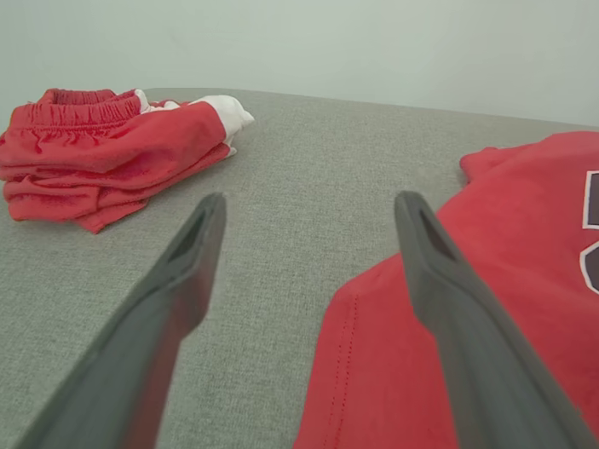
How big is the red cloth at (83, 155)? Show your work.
Actual span ≈ 12.4 cm
Edge pixels: (5, 198), (168, 110)
Span in pixels = √((168 − 5)² + (198 − 110)²) = 185 px
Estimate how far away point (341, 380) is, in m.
0.20
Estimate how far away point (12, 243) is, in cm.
27.5
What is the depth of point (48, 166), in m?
0.26
